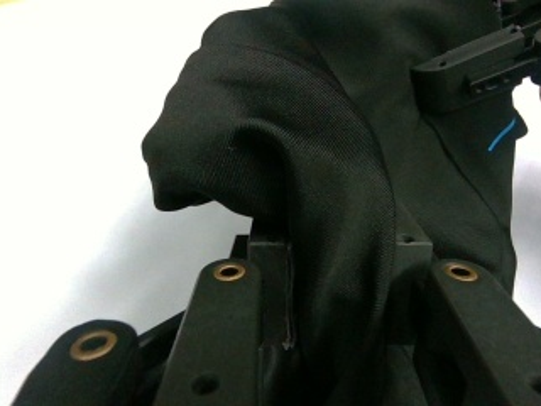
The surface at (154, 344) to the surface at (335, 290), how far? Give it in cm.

Between the surface at (154, 344) and the surface at (335, 290), the distance is 4 centimeters.

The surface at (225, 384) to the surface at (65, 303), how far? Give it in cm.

Between the surface at (225, 384) and the surface at (65, 303), the distance is 17 centimeters.

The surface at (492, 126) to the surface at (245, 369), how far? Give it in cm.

Between the surface at (492, 126) and the surface at (245, 369), the distance is 16 centimeters.

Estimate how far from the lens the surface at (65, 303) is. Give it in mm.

Relative to the camera, the surface at (65, 303) sits at a depth of 182 millimeters.

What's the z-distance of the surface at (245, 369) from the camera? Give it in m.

The camera is separated from the surface at (245, 369) by 0.05 meters.

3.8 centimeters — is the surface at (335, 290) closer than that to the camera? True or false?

false

